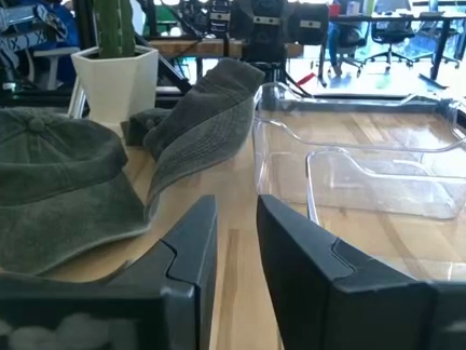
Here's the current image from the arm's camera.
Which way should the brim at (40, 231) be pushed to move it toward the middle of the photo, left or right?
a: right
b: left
a

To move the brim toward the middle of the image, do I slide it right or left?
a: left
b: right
b

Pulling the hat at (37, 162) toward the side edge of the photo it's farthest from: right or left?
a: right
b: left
a

